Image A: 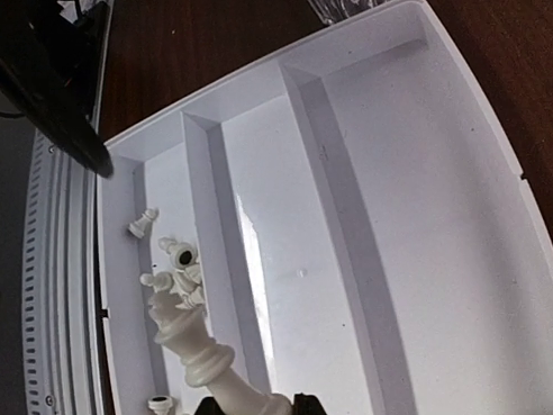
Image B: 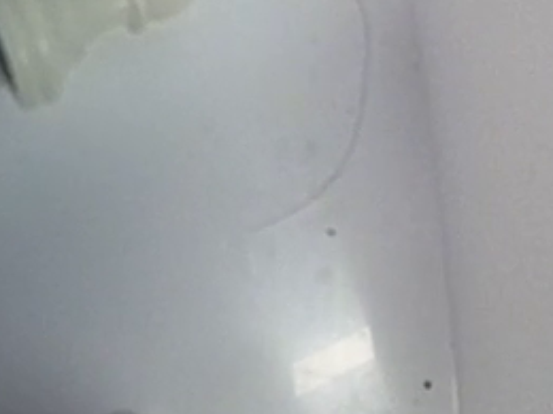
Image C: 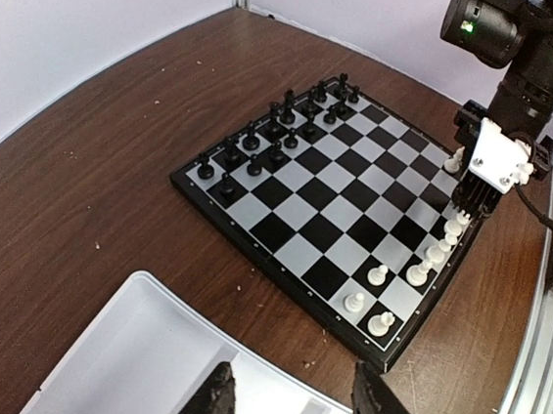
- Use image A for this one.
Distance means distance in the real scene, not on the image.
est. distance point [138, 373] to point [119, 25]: 39.9 centimetres
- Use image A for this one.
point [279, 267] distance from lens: 23.7 centimetres
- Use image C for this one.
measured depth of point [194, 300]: 27.7 centimetres
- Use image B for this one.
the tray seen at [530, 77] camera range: 6.8 centimetres
